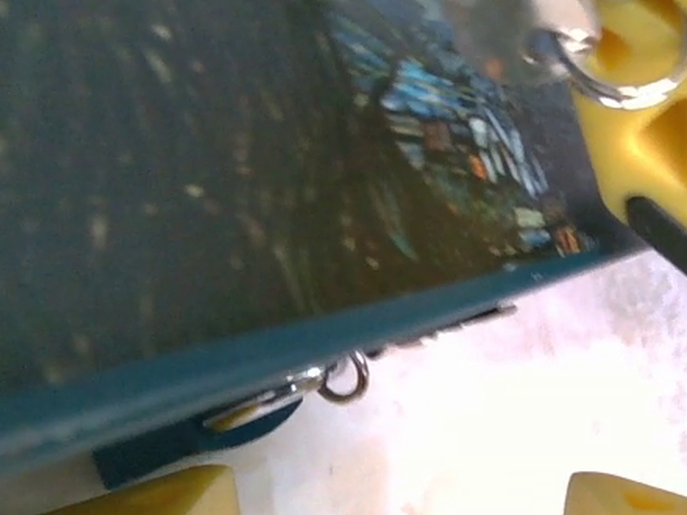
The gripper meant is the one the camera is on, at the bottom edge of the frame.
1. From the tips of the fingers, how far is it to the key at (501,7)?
70 mm.
